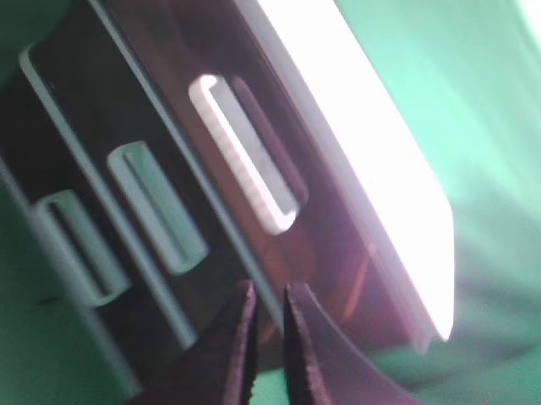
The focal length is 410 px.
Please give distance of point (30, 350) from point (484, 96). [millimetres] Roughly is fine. 483
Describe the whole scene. A small dark drawer unit with a white top sits tilted in the view against a green surface. Its front has three pale rectangular handles, and the image is blurry. Dark gripper fingertips show at the bottom edge.
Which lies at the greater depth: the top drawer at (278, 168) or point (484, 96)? point (484, 96)
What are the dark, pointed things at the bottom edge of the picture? Gripper fingertips
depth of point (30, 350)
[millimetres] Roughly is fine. 336
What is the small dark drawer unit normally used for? Storing small items
